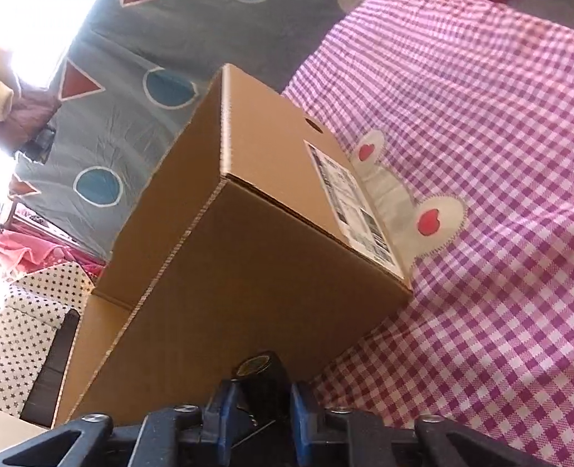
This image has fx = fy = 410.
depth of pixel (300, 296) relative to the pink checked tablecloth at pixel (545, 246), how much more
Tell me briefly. Roughly 51 mm.
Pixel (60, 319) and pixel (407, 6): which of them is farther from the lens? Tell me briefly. Pixel (60, 319), by depth.
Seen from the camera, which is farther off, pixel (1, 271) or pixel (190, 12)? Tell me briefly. Probably pixel (1, 271).
